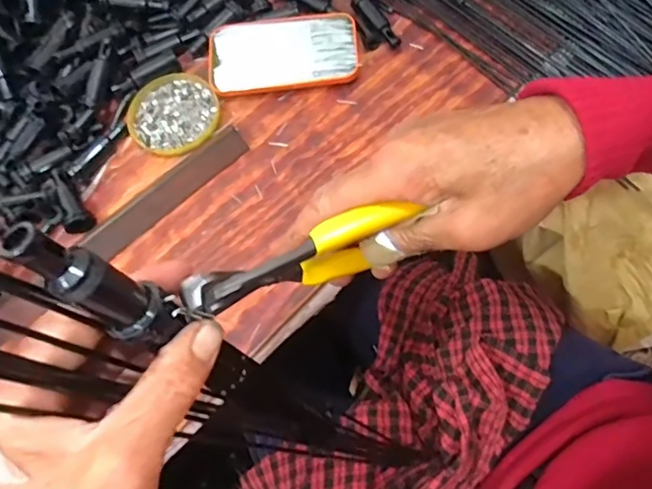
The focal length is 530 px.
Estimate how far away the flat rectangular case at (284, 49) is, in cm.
52.3
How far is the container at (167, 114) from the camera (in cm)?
51.0
